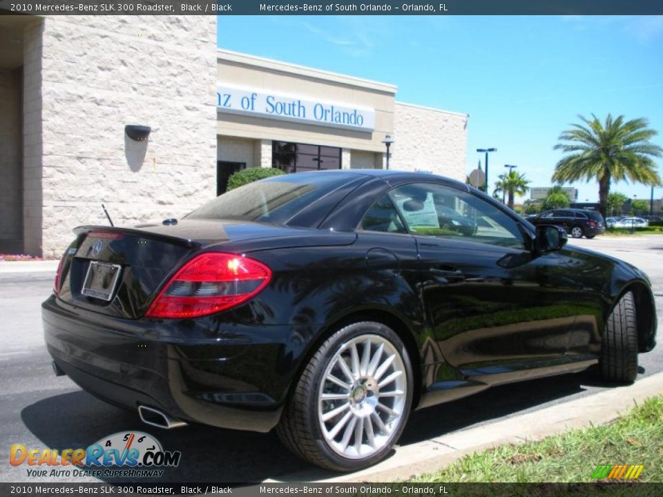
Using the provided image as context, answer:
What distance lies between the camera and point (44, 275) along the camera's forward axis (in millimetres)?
11375

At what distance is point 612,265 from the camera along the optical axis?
188 inches

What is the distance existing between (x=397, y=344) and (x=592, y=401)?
1861mm

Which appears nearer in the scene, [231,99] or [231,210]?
[231,210]

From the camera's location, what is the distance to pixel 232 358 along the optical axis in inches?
108

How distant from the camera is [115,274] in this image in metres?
3.12

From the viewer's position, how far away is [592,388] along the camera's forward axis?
192 inches

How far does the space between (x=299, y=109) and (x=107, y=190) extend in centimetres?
1211

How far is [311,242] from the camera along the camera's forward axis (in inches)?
123

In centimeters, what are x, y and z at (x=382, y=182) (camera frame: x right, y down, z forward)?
(30, -39, 378)

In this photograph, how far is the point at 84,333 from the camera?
312cm

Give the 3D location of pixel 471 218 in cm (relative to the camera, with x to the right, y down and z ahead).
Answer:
(92, -20, 416)

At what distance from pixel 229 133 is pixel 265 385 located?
21.5 m

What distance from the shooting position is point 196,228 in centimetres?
336

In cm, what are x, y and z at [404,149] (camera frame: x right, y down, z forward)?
(344, -468, 2991)

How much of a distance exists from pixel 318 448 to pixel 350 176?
1.68 meters

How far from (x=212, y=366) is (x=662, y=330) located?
21.1 feet

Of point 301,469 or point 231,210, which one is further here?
point 231,210

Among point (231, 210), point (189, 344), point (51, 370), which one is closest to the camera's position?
point (189, 344)

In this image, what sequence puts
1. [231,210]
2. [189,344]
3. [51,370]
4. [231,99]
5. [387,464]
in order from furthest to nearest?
[231,99] > [51,370] > [231,210] > [387,464] > [189,344]

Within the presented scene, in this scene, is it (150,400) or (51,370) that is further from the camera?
(51,370)

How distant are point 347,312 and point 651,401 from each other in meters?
2.30

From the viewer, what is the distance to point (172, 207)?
1572 centimetres
